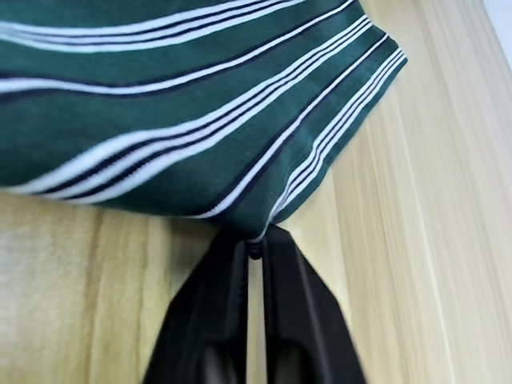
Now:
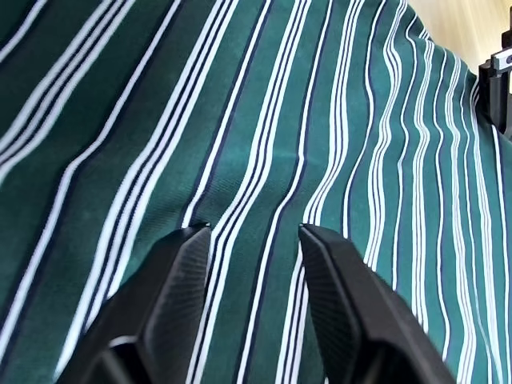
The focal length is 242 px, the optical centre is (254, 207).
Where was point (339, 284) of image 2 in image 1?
on the gripper
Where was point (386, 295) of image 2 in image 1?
on the gripper
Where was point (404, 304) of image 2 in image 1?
on the gripper
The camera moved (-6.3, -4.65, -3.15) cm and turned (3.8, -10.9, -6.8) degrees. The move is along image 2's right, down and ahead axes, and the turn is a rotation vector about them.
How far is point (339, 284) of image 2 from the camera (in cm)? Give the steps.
Match in image 1: it moves with the camera, so can't triangulate
Depth ≈ 6.2 cm
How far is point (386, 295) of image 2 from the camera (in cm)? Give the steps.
Match in image 1: it moves with the camera, so can't triangulate
Depth ≈ 6.0 cm
